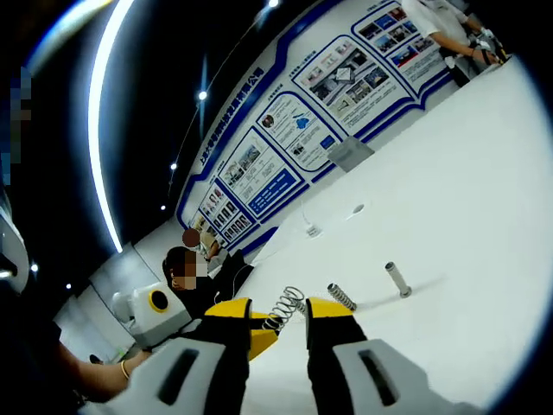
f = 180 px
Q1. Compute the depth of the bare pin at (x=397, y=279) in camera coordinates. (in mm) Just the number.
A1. 165

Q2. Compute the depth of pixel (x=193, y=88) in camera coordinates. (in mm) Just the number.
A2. 2049

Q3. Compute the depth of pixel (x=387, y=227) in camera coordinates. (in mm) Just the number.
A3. 318

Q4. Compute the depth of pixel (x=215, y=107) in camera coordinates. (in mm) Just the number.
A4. 2345

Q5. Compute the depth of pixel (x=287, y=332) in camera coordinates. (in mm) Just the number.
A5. 281

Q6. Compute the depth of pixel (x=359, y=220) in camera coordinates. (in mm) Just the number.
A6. 441

